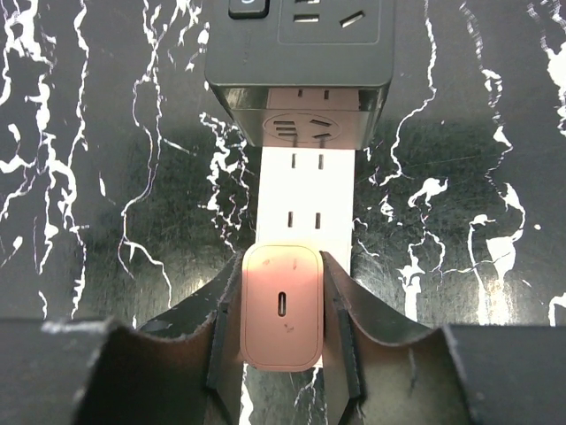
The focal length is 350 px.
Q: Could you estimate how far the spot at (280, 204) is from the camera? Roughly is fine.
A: 16 centimeters
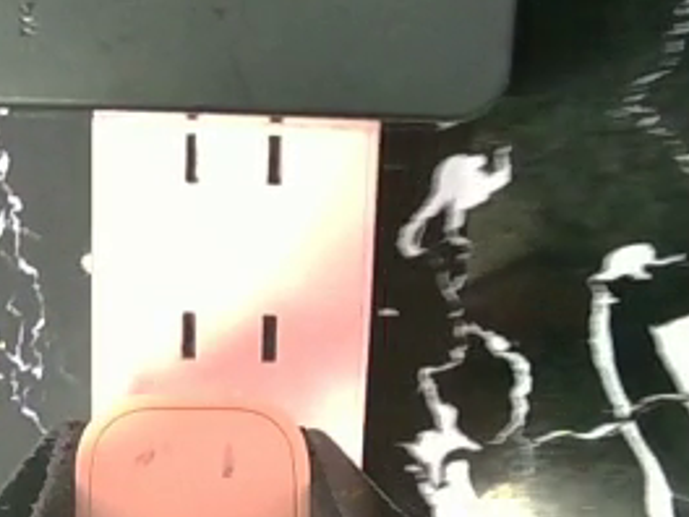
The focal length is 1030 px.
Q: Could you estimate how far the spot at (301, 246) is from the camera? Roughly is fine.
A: 16 centimeters
